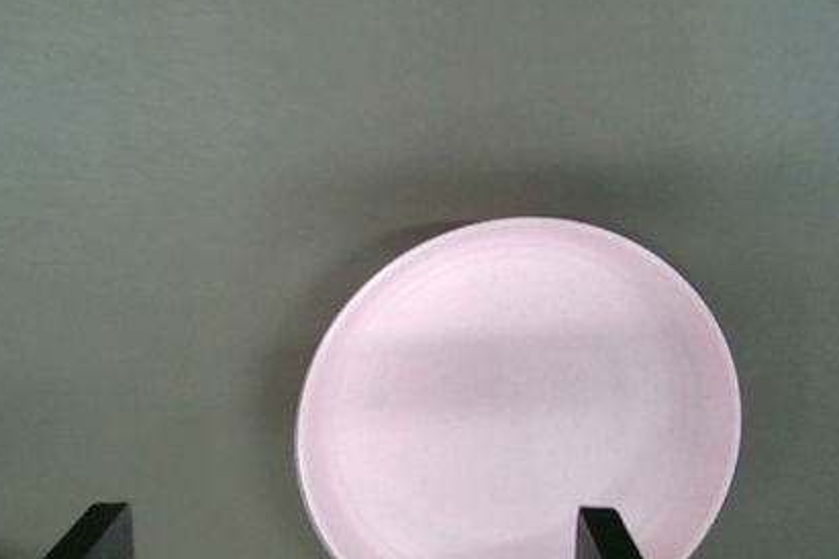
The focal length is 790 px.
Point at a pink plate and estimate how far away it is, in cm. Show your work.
Pixel: (529, 370)
Edge pixels: (319, 536), (712, 318)
Apparent size = √((712 − 319)² + (536 − 318)²) = 449 px
Actual size ≈ 19.9 cm
Depth = focal length × actual size ÷ apparent size = 790 × 19.9 ÷ 449 = 35.0 cm
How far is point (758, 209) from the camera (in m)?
0.375
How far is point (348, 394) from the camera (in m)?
0.363
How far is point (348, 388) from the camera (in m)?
0.362
